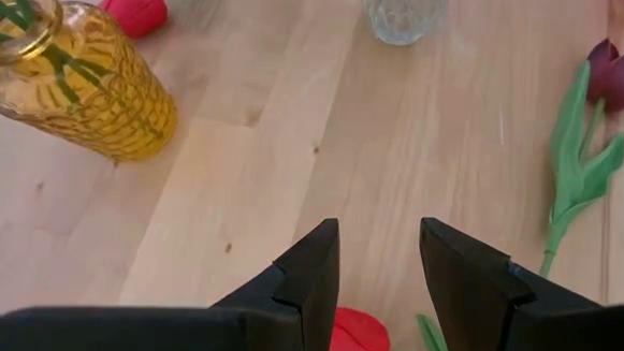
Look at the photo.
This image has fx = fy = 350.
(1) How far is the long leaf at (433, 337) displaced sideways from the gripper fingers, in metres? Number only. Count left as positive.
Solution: -0.039
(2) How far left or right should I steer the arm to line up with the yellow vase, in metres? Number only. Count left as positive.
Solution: 0.141
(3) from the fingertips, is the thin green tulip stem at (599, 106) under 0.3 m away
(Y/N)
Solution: Y.
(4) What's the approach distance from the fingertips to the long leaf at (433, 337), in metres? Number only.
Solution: 0.059
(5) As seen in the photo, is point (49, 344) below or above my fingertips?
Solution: Below.
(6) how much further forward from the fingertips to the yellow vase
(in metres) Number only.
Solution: 0.078
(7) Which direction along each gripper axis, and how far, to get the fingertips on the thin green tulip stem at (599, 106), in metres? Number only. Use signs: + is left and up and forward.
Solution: (-0.161, 0.022, 0.141)
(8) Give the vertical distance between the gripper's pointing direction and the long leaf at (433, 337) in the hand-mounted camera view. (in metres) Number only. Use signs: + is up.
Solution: -0.097
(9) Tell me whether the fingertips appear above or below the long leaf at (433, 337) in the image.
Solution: Above.
